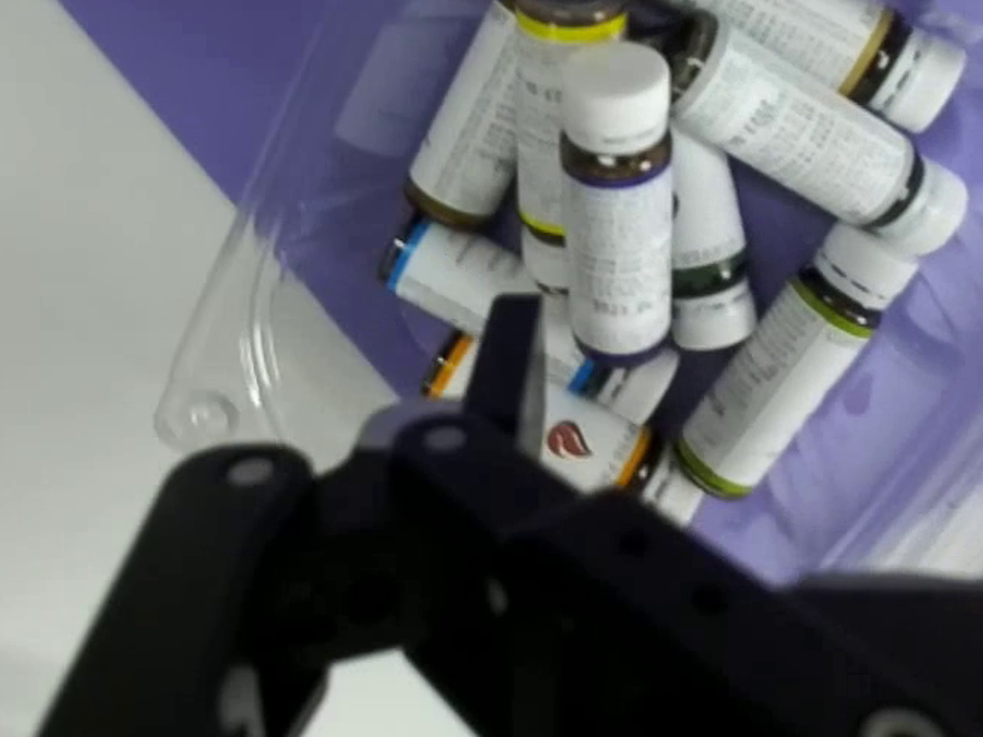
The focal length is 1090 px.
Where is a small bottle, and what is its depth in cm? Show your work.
Pixel: (616, 80)
Edge pixels: (563, 205), (671, 202)
Apparent span = √((671 − 563)² + (205 − 202)²) = 108 px
Physical span ≈ 2.3 cm
Depth = focal length × physical span ÷ apparent span = 1090 × 2.3 ÷ 108 = 23.2 cm
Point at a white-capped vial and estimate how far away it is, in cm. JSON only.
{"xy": [458, 180], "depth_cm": 26.6}
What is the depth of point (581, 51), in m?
0.223
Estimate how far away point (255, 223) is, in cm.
30.6
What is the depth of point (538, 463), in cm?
11.2
